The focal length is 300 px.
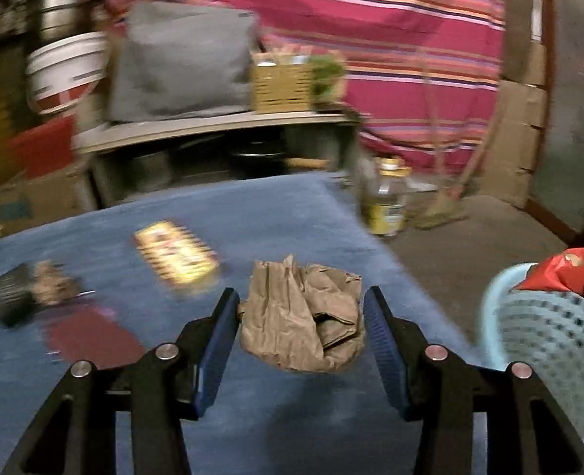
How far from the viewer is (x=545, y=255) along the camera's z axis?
1.037 m

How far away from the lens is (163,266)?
11.59 inches

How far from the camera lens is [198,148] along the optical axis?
86.8 centimetres

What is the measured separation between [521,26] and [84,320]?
1951 millimetres

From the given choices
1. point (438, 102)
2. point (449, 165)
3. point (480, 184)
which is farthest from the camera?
point (480, 184)

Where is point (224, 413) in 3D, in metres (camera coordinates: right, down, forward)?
(-0.048, 0.125, 0.185)

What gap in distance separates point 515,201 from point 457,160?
0.473m

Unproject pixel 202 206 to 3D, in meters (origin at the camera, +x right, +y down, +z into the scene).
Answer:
(-0.126, -0.043, 0.413)

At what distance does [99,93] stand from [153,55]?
11.26 inches

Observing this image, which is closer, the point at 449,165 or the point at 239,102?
the point at 239,102

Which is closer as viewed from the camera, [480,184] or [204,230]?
[204,230]

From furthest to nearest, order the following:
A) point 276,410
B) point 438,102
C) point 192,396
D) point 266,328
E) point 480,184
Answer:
point 480,184
point 438,102
point 276,410
point 266,328
point 192,396

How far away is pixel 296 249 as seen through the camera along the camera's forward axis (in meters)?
0.333

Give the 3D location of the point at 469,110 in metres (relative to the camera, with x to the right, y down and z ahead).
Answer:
(0.890, -0.624, 1.229)

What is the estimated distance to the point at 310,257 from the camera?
321mm

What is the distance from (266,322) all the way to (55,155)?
83.8 cm

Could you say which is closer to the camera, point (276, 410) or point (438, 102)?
point (276, 410)

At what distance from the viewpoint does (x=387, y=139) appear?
124.3 centimetres

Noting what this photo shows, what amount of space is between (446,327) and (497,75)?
1.564m

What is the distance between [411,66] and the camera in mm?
1099

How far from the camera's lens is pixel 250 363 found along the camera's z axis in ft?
0.727

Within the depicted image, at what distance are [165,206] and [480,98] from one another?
1525 millimetres

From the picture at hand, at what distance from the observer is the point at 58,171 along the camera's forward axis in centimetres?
59.8
